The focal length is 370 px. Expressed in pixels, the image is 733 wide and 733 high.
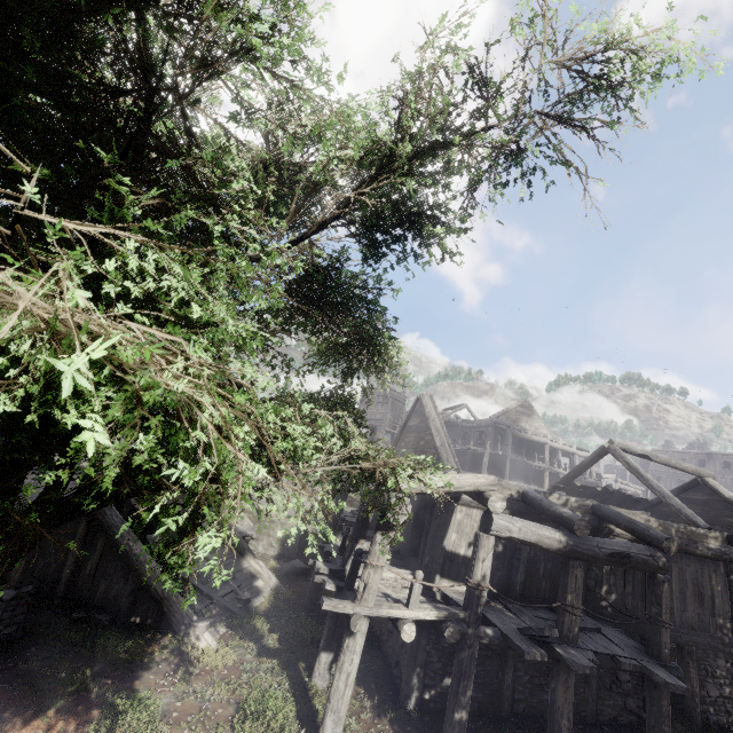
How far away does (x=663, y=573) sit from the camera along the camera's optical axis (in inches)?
344

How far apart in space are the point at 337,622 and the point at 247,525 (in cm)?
968

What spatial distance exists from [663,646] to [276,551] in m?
16.1

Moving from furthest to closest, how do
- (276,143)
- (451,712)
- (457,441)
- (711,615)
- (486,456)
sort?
(457,441) > (486,456) > (711,615) > (451,712) > (276,143)

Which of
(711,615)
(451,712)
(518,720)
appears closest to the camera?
(451,712)

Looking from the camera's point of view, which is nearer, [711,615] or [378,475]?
[378,475]

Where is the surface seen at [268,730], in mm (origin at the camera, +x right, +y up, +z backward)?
(-2004, -7441, -7500)

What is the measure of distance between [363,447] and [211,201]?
14.3 ft

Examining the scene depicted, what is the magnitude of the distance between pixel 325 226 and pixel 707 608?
15484 millimetres

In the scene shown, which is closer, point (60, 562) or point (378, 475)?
point (378, 475)

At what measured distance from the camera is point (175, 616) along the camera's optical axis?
410 inches

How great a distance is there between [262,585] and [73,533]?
22.3 feet

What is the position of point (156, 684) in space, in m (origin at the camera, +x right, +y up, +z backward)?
(-4.80, -7.26, -8.38)

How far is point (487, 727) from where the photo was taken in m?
8.78

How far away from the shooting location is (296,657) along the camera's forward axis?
1025cm

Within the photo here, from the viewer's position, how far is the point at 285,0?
247 centimetres

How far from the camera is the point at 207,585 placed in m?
12.1

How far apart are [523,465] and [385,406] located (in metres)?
14.2

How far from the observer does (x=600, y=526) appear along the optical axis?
10945 millimetres

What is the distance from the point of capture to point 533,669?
9.77 metres

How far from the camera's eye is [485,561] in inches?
319

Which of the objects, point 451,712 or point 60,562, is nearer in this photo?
point 451,712

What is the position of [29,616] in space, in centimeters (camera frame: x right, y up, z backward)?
(-932, -691, -1012)
